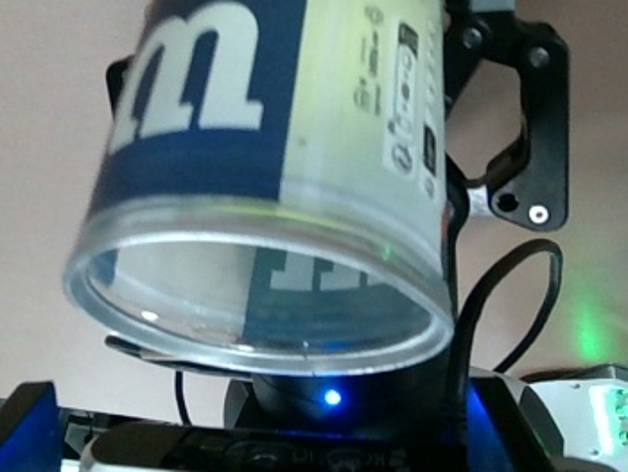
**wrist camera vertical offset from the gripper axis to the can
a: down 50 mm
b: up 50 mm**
b: up 50 mm

